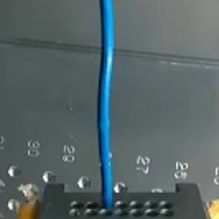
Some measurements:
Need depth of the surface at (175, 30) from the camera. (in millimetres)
236 millimetres.
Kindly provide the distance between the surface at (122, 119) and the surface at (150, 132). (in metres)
0.016 metres.
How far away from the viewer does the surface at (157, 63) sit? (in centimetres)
24.1 centimetres.
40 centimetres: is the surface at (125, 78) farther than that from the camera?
Nope.
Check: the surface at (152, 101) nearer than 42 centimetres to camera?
Yep.
